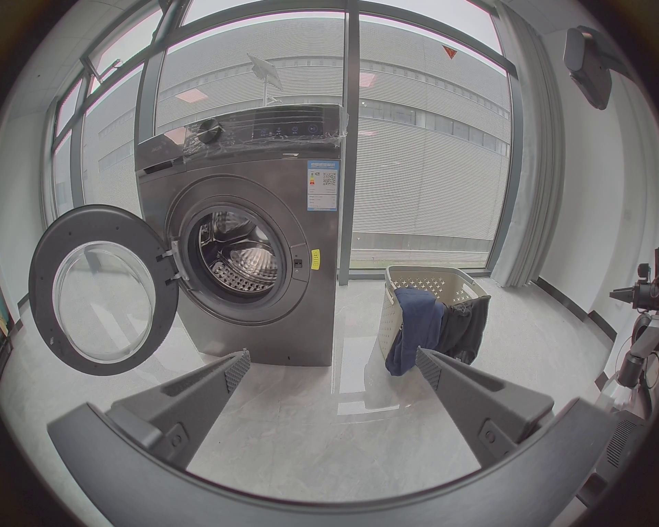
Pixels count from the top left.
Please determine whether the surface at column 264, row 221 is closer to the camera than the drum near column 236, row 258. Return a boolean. True
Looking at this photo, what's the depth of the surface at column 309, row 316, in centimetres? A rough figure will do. About 53 cm.
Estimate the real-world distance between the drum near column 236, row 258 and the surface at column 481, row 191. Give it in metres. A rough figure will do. About 1.75 m.
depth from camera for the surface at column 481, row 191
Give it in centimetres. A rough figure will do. About 112 cm.
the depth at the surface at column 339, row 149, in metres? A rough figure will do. About 0.34 m.
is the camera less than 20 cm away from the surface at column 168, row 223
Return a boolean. False
